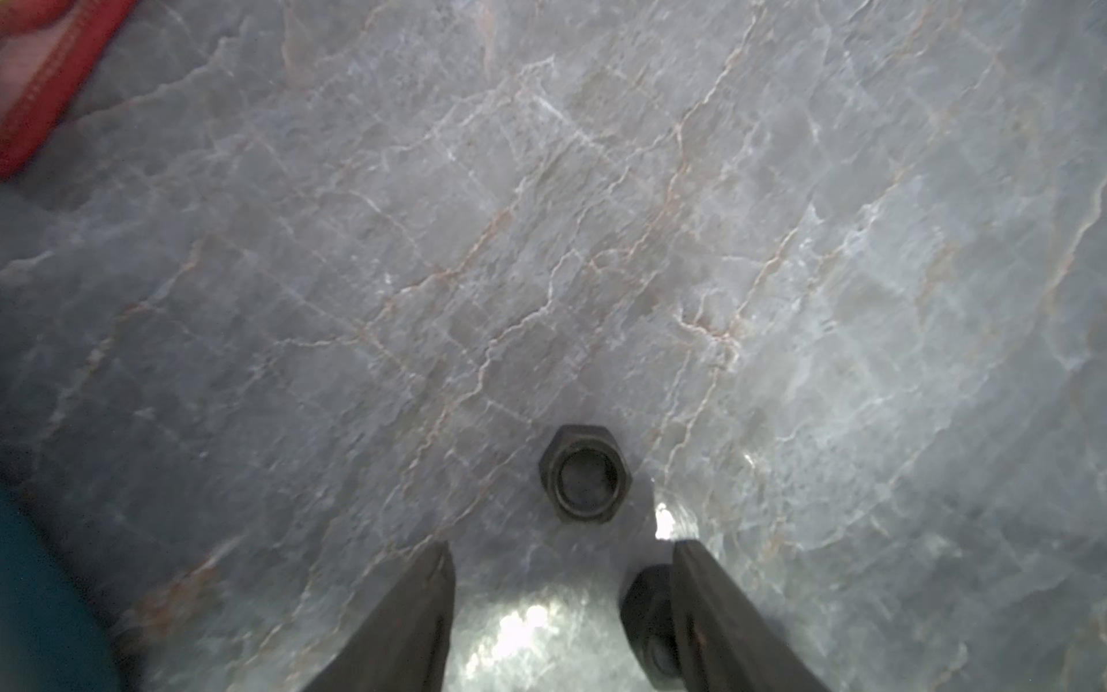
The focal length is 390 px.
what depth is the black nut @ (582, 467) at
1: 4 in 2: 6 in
1
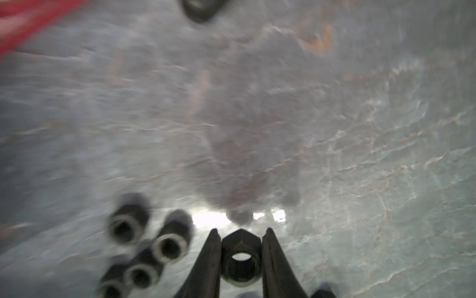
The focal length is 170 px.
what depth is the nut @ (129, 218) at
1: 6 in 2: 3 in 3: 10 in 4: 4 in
4
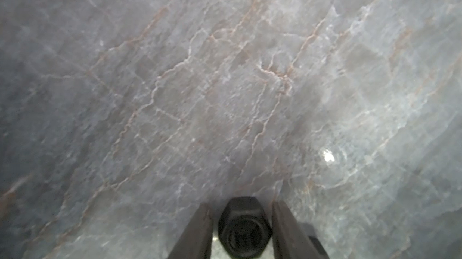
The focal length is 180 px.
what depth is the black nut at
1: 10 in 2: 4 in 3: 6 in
2
